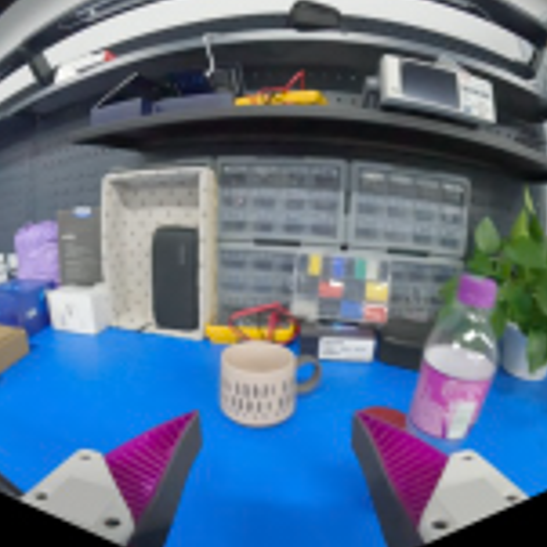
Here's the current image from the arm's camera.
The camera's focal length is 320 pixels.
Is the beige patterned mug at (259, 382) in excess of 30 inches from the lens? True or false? False.
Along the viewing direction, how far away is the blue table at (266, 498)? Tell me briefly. About 10.2 inches.
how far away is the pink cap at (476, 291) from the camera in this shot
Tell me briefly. About 7.1 inches from the camera.
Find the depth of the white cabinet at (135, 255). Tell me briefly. Depth: 27.7 inches.
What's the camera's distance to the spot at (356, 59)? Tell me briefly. Estimated at 23.8 inches.
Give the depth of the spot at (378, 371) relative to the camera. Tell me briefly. That's 20.8 inches.
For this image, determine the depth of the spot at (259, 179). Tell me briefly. It's about 25.5 inches away.
